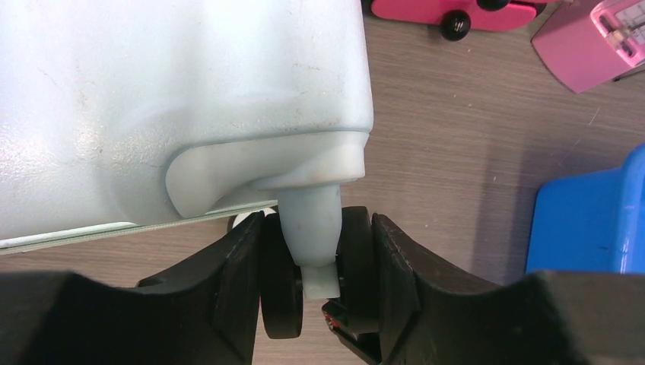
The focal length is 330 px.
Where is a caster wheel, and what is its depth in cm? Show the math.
Position in the image: (278, 271)
Edge pixels: (271, 214), (286, 338)
Size in the image = √((286 - 271)² + (338 - 214)²) = 125 px
Actual size ≈ 5.0 cm
Depth = focal length · actual size / size in the image = 330 · 5.0 / 125 = 13.2 cm
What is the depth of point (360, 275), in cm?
12.6
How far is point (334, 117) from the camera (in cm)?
10.4
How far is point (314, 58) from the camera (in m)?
0.104
